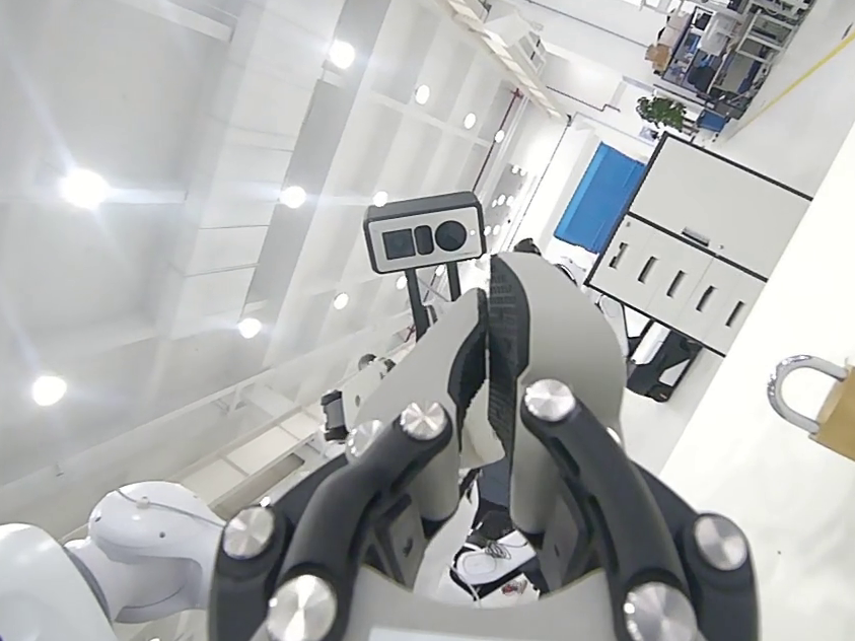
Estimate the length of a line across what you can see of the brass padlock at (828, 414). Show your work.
True size ~ 4.8 cm
Opposite edges: (816, 442), (852, 365)
Apparent size = sqrt((852 - 816)**2 + (442 - 365)**2) = 85 px
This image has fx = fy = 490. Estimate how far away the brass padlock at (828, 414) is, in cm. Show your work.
Distance = focal length * true size / apparent size = 490 * 4.8 / 85 = 27.7 cm
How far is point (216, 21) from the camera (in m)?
3.375
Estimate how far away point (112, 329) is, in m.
3.886
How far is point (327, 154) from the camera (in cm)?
493.9
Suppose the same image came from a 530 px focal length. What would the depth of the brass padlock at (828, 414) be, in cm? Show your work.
Distance = focal length * true size / apparent size = 530 * 4.8 / 85 = 29.9 cm
